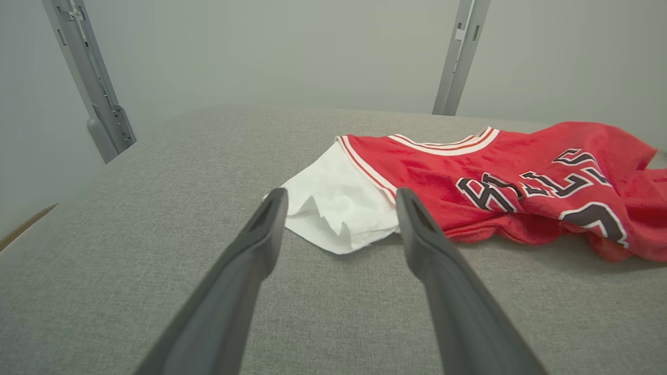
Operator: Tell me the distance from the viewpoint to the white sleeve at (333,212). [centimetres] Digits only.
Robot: 25.3
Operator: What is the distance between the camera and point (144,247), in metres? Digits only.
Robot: 0.229
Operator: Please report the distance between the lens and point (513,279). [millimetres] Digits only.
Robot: 221
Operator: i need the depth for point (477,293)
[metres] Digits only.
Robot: 0.065
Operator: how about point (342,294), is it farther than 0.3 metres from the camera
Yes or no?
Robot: no
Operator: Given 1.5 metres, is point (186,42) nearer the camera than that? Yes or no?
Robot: yes
